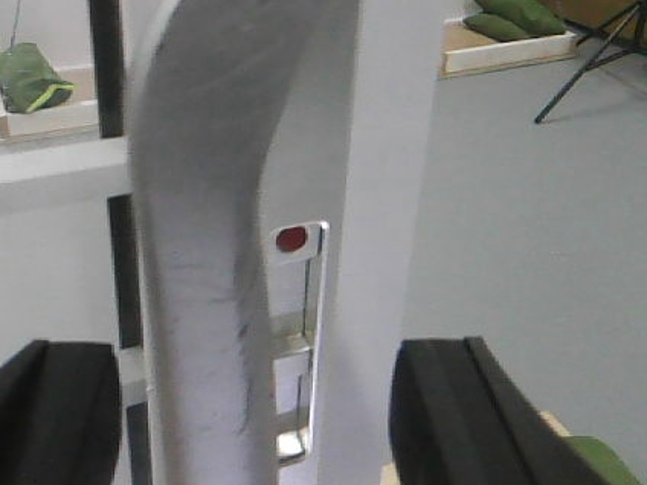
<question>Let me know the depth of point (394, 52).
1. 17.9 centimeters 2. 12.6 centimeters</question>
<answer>1. 17.9 centimeters</answer>
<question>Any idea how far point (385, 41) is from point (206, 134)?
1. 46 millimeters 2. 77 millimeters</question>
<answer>2. 77 millimeters</answer>
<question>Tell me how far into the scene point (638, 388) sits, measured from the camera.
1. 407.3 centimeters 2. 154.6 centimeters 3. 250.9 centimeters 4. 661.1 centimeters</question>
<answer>2. 154.6 centimeters</answer>
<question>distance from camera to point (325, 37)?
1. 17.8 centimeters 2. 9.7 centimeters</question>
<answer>1. 17.8 centimeters</answer>
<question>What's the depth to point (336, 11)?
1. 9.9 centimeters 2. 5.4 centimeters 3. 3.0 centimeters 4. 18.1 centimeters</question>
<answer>4. 18.1 centimeters</answer>
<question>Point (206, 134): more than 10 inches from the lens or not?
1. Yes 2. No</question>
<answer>2. No</answer>
